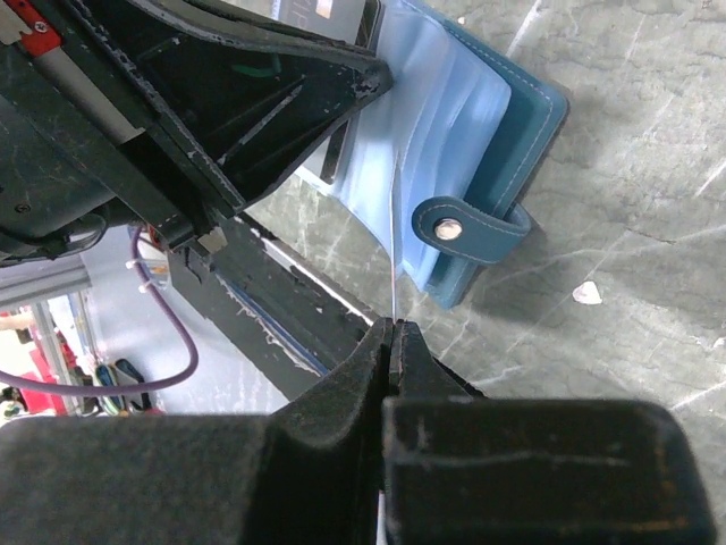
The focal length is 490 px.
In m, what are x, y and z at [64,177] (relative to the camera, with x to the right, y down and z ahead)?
(-0.088, -0.028, 0.155)

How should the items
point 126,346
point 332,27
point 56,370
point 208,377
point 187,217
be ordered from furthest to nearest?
point 56,370
point 126,346
point 208,377
point 332,27
point 187,217

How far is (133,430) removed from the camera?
1.38 inches

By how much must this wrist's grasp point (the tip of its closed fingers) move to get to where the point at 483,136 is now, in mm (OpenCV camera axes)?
(29, -63, 11)

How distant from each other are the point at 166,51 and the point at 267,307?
0.227 m

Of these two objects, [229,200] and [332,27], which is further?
[332,27]

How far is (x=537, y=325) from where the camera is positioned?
0.619 feet

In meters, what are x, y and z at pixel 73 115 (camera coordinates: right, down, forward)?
(-0.074, -0.041, 0.135)

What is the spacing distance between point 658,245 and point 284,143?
138 millimetres

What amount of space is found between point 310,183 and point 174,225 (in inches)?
4.14

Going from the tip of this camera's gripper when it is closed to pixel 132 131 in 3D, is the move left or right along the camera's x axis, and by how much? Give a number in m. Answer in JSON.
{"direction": "left", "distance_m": 0.076}

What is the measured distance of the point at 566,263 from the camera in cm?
17.1

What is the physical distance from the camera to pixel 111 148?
145 mm

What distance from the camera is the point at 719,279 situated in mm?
134

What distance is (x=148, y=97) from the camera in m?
0.148

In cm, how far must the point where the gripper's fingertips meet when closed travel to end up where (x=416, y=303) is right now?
9.1

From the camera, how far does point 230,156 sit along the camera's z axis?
18.2 centimetres

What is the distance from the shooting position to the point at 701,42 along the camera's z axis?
4.75 inches

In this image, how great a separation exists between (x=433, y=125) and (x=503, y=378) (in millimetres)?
111

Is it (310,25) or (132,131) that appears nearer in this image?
(132,131)

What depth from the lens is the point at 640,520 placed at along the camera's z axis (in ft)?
0.090

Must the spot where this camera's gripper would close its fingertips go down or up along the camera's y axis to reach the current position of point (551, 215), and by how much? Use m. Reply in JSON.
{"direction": "up", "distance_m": 0.038}

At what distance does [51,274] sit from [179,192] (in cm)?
66.5

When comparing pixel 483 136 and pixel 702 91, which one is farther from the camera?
pixel 483 136

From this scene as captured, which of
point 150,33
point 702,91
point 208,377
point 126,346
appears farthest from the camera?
point 126,346

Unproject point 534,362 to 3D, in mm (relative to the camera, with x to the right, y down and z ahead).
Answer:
(70, 37, 195)

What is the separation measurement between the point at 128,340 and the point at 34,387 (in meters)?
0.370
